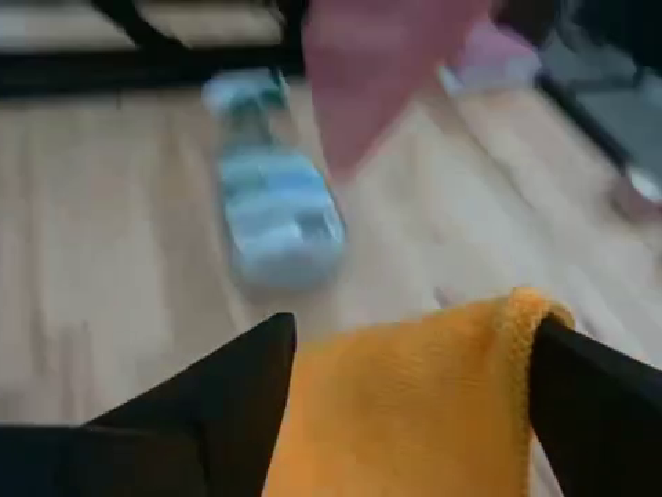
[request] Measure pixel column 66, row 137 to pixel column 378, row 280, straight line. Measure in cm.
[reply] 34.5 centimetres
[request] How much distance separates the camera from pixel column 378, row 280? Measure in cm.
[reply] 41.3 centimetres
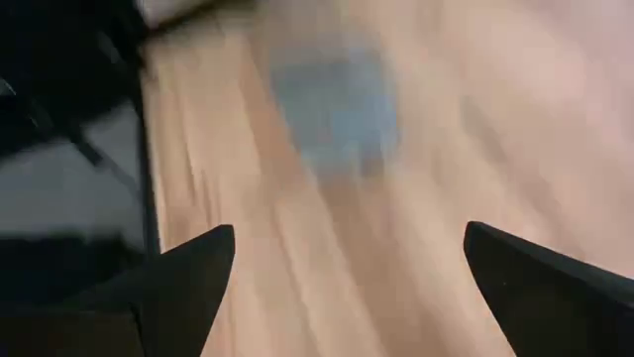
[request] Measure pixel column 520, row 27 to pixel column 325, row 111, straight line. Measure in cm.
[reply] 23.8 centimetres
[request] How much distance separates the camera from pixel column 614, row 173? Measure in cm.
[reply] 27.4 centimetres
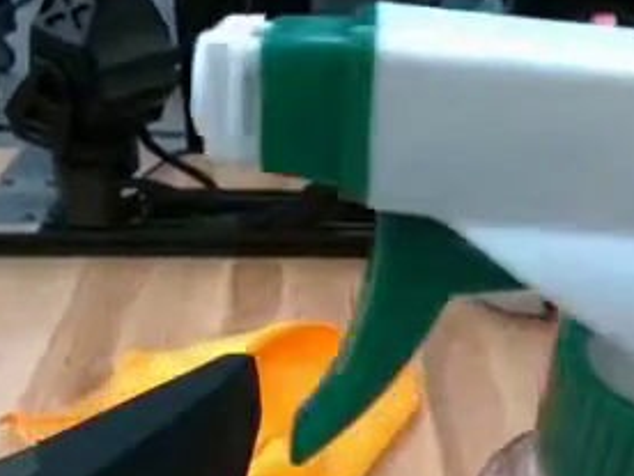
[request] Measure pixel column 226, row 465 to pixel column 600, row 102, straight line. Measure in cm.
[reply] 6.4 centimetres
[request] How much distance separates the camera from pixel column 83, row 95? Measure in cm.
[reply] 50.9 centimetres
